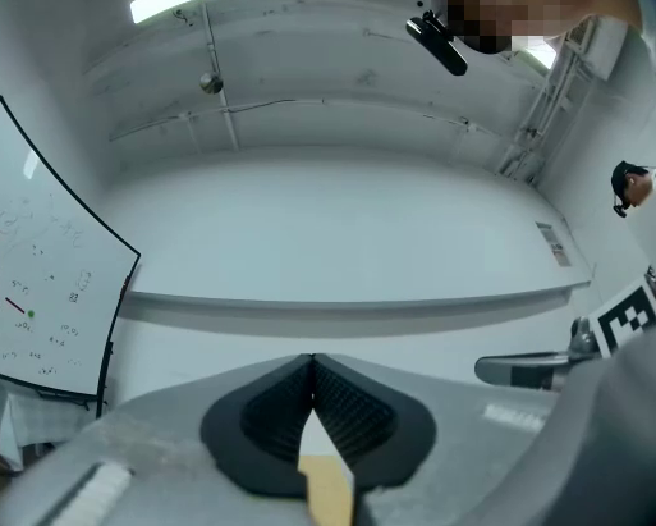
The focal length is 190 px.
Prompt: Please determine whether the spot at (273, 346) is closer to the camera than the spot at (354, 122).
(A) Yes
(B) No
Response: (A)

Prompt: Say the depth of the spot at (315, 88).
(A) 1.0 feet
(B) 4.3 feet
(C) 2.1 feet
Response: (B)

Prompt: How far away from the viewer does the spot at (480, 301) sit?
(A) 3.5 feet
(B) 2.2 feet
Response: (A)

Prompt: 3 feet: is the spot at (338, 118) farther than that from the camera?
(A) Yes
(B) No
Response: (A)

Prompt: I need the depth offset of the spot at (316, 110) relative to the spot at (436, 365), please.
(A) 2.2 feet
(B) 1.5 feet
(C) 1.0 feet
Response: (B)

